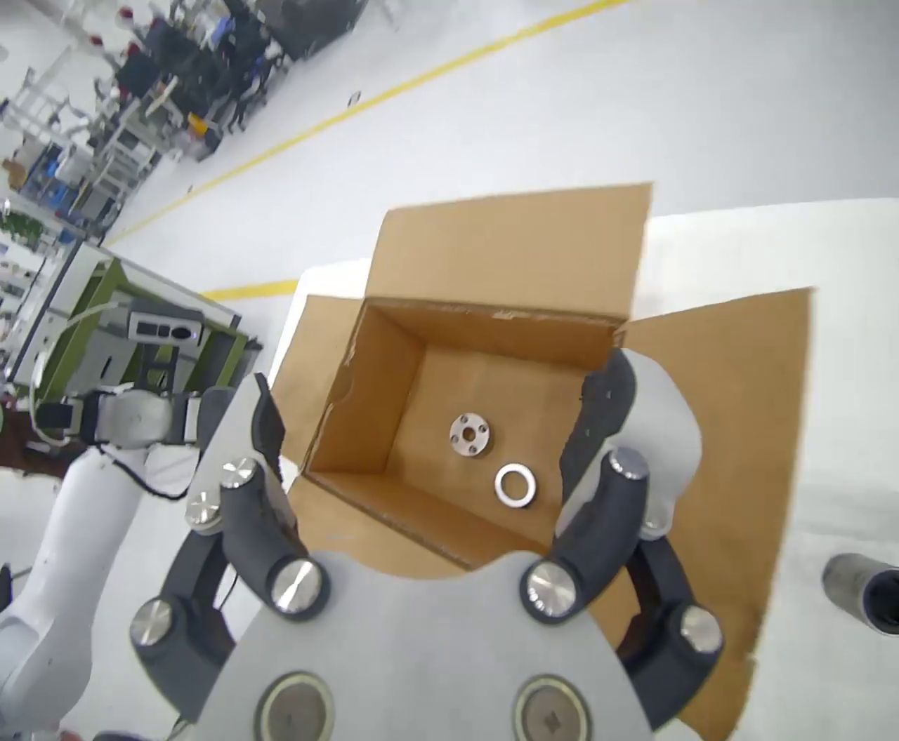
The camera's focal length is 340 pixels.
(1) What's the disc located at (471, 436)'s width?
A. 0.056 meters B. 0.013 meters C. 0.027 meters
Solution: A
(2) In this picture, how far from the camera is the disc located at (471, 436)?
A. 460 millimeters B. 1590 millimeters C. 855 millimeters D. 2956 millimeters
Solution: A
